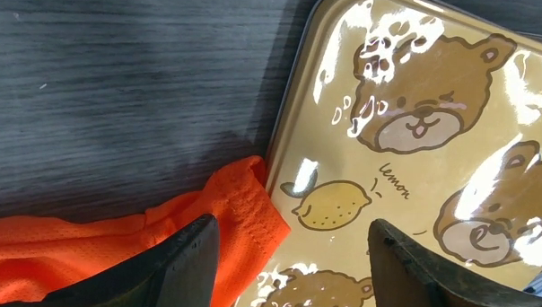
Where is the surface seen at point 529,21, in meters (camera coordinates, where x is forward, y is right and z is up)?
(0.199, 0.138, 0.070)

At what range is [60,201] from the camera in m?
0.136

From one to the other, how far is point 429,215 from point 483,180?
0.029 meters

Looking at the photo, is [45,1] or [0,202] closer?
[45,1]

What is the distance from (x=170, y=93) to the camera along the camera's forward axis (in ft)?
0.434

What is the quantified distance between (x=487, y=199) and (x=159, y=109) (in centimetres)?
15.1

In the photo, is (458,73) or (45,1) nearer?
(45,1)

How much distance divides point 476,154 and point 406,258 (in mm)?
90

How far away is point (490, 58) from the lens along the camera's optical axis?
13.7 centimetres

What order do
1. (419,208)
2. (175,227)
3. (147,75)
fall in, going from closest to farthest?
(147,75) → (175,227) → (419,208)

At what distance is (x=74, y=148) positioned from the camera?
128 mm

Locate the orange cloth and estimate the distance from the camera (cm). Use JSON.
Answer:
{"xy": [54, 245], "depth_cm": 12.6}

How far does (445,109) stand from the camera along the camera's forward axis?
5.79 inches

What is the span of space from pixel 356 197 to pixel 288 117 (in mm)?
50

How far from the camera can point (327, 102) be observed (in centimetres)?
13.9

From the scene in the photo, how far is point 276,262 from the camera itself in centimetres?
17.8

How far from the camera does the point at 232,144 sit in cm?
15.6

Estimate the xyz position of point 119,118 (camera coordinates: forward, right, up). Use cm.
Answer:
(12.9, -4.8, 1.1)
